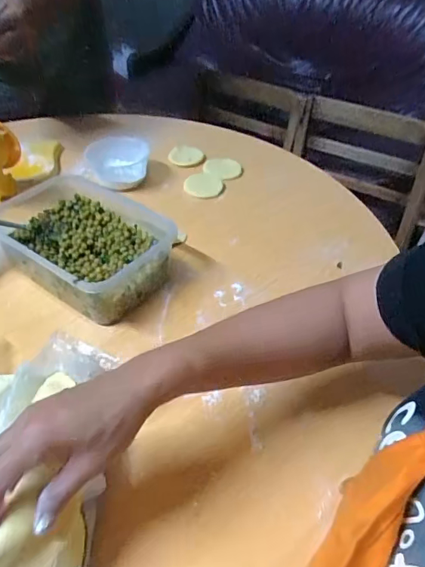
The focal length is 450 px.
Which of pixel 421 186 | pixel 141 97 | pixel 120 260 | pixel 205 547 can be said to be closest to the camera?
pixel 205 547

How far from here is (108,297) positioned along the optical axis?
55.0 cm

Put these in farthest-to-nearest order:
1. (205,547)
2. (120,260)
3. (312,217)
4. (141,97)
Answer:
(141,97), (312,217), (120,260), (205,547)

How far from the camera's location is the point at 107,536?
0.390m

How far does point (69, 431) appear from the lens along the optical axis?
31.0cm

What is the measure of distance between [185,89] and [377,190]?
546mm

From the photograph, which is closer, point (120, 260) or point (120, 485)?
point (120, 485)

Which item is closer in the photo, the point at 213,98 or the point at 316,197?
the point at 316,197

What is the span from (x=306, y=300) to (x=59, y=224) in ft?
1.331

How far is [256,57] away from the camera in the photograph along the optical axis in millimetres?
979

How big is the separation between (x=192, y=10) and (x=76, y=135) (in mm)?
467

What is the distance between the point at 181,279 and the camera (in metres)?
0.628

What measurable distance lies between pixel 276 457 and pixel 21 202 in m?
0.521

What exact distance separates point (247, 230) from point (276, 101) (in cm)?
59.1

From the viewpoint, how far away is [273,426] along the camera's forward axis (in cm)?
47.5

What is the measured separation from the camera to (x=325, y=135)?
1.130 metres

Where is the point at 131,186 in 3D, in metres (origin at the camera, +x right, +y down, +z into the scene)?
(-0.147, -0.175, 0.801)

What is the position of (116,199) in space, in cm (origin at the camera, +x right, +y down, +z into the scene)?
(-14.2, -12.4, 65.9)

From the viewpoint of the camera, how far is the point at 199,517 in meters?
0.413

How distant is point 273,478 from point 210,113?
0.949 meters

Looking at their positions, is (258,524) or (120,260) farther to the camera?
(120,260)

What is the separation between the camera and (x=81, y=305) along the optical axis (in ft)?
1.835

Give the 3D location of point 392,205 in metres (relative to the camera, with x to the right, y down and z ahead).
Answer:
(0.460, -0.200, 1.144)
